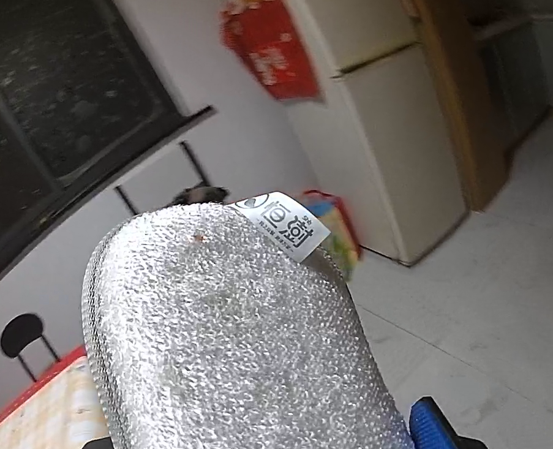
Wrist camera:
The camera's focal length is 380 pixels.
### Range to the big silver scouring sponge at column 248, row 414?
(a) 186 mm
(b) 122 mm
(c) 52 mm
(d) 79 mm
(d)

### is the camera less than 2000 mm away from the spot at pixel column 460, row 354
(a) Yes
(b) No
(a)

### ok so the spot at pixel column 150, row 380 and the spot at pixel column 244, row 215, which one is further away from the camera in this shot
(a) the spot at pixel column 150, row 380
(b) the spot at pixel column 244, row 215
(b)

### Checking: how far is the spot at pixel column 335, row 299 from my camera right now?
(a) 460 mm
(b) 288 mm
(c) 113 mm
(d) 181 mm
(c)

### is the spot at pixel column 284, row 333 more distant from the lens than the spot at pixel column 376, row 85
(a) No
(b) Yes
(a)

